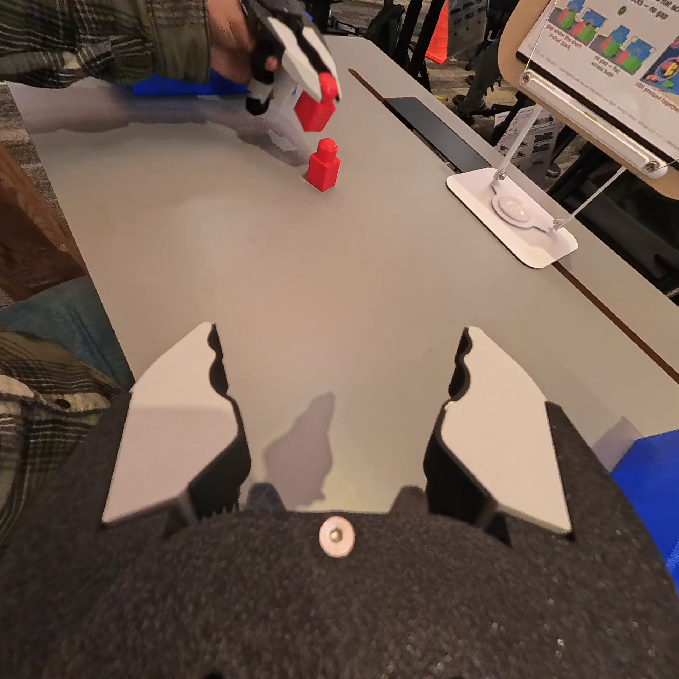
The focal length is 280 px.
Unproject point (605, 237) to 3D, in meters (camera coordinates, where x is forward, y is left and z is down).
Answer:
(1.002, -0.935, -0.359)

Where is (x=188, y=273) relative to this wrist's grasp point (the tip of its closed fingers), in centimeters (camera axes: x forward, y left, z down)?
(15.9, 16.0, -6.1)

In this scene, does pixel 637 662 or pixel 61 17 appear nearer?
pixel 637 662

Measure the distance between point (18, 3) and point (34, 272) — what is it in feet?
2.457

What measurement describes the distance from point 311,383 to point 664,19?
1.714ft

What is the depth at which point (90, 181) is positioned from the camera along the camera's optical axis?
32.9 cm

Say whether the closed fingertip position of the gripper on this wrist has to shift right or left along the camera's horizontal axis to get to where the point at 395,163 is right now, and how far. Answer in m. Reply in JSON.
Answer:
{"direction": "right", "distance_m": 0.098}

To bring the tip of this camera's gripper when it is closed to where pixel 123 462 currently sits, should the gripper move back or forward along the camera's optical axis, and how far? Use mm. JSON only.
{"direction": "back", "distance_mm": 80}

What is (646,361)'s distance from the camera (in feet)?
1.331

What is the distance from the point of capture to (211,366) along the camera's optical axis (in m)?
0.093

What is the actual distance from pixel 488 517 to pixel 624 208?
1.359 metres

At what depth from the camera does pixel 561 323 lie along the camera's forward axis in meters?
0.403

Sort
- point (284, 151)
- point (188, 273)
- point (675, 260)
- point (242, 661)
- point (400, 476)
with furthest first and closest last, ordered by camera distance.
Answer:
point (675, 260)
point (284, 151)
point (188, 273)
point (400, 476)
point (242, 661)

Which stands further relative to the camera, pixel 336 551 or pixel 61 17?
pixel 61 17

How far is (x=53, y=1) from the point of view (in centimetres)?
26.3

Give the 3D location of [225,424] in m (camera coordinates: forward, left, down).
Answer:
(0.073, 0.030, 0.022)

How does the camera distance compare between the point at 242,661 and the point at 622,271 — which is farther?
the point at 622,271

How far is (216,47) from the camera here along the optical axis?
34.9 cm

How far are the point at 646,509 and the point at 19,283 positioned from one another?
1.262 metres

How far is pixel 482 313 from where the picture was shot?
0.377 meters

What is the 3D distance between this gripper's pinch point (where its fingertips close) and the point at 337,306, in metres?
0.187

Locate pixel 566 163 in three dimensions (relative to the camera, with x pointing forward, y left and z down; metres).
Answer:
(2.559, -2.041, -1.583)

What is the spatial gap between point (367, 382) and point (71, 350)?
41.1cm

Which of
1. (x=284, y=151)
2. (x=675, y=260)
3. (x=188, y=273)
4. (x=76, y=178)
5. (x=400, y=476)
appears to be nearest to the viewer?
(x=400, y=476)

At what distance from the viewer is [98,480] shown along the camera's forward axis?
2.39 inches

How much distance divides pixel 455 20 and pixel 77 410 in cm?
319.1

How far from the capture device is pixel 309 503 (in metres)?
0.230
